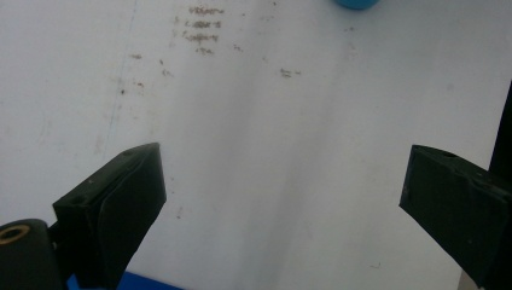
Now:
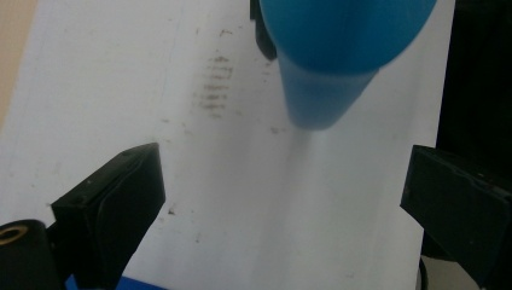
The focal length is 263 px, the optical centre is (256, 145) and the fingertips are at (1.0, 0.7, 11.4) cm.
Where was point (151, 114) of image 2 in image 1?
[117, 46]
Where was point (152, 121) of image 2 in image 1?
[119, 56]
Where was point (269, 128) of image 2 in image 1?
[279, 70]
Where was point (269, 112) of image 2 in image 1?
[280, 48]
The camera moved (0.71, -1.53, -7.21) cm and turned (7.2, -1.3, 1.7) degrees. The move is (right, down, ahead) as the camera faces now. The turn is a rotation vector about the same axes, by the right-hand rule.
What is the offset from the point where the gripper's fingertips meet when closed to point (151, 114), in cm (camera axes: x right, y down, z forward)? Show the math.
Match in image 1: (117, 46)
Lens distortion: small
Without the rotation = (117, 46) rotated by (-7.2, 1.3, -1.7) degrees = (127, 87)
Shift in y = 87 - 114 = -27 px
Pixels from centre = 87 - 145 = -58 px
Depth = (focal length * move down - pixels from centre * move ahead) / shift = (263 * (-1.53) - (-58) * (-7.21)) / (-27) = (-402.39 - 418.18) / (-27) = -820.57 / (-27) = 30.4 cm
Right of the camera = (x - centre x) * depth / focal length = (151 - 256) * 30.4 / 263 = -12.1 cm
Down from the camera = (y - centre y) * depth / focal length = (114 - 145) * 30.4 / 263 = -3.6 cm
Offset = (right, down, depth) - fingertips = (-12.1, -3.6, 30.4) - (1.0, 0.7, 11.4) = (-13.1, -4.3, 19.0) cm
Is that point where the fingertips would close? no
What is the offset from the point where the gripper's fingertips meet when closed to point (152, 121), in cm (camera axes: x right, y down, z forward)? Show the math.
Match in image 1: (119, 56)
Lens distortion: small
Without the rotation = (119, 56) rotated by (-7.2, 1.3, -1.7) degrees = (129, 96)
Shift in y = 96 - 121 = -25 px
Pixels from centre = 96 - 145 = -49 px
Depth = (focal length * move down - pixels from centre * move ahead) / shift = (263 * (-1.53) - (-49) * (-7.21)) / (-25) = (-402.39 - 353.29) / (-25) = -755.68 / (-25) = 30.2 cm
Right of the camera = (x - centre x) * depth / focal length = (152 - 256) * 30.2 / 263 = -11.9 cm
Down from the camera = (y - centre y) * depth / focal length = (121 - 145) * 30.2 / 263 = -2.8 cm
Offset = (right, down, depth) - fingertips = (-11.9, -2.8, 30.2) - (1.0, 0.7, 11.4) = (-12.9, -3.5, 18.8) cm
Is that point where the fingertips would close? no
